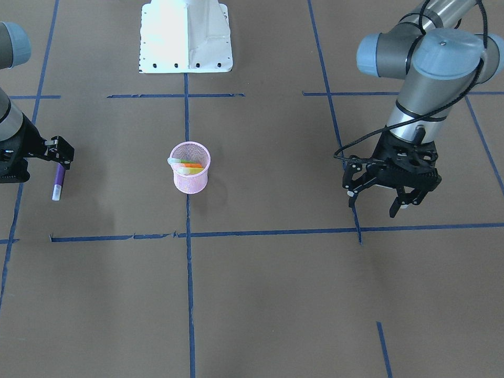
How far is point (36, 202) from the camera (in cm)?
84.8
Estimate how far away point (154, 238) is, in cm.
82.3
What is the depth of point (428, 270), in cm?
82.0
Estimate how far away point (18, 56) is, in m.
0.654
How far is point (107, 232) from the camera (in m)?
0.826
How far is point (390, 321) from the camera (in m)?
0.776
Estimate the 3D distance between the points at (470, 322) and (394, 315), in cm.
16.5
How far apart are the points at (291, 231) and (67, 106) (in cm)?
66.6
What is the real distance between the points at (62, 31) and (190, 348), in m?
0.951
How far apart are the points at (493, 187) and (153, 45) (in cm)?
98.4
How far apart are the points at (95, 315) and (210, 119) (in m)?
0.549
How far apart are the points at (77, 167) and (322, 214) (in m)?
0.606
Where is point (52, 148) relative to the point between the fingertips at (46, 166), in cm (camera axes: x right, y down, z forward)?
5.1, -2.7, -8.9
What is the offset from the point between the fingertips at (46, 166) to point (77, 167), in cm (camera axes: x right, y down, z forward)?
2.2, -0.4, 11.4
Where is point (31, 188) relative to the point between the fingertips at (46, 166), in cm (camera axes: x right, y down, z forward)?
-7.5, 4.6, 8.4
